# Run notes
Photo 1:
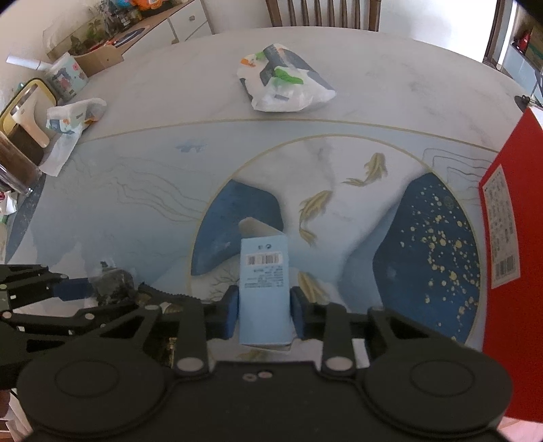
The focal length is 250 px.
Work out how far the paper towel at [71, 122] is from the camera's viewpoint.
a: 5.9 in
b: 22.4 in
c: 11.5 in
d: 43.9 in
c
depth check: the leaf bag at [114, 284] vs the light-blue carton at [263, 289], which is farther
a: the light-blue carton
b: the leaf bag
b
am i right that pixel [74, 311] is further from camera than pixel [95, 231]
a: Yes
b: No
b
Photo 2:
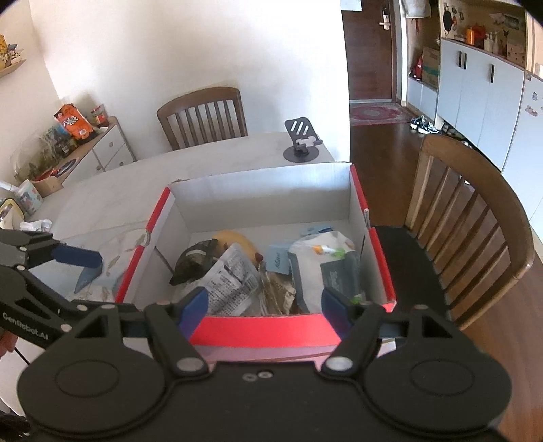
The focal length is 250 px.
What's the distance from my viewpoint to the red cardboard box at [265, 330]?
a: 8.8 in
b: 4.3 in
a
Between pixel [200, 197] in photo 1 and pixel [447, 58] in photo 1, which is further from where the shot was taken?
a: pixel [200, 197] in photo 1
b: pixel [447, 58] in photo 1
b
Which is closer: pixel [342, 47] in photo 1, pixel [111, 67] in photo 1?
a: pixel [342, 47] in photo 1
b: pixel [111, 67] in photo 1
a
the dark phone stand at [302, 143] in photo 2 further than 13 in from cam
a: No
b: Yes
b
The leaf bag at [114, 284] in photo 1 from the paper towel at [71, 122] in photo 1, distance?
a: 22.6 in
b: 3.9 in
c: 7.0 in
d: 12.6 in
d
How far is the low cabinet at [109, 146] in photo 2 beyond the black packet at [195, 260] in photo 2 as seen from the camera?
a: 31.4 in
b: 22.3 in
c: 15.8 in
a
